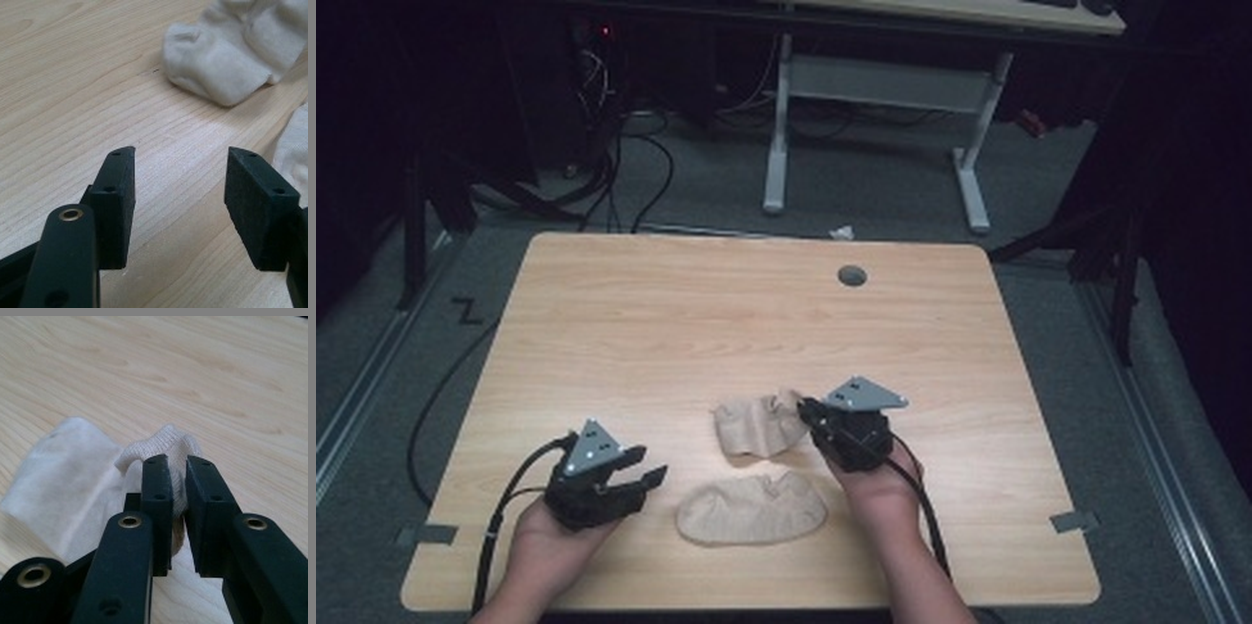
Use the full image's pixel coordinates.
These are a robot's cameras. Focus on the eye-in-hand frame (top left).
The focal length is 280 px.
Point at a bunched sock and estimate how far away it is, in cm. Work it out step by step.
Location: (240, 44)
Opposite edges: (162, 53), (299, 53)
Apparent span = 299 − 162 = 137 px
Real span ≈ 9.4 cm
Depth = focal length × real span ÷ apparent span = 280 × 9.4 ÷ 137 = 19.2 cm
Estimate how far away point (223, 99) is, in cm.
19.2
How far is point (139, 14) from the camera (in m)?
0.257
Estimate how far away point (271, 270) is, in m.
0.078
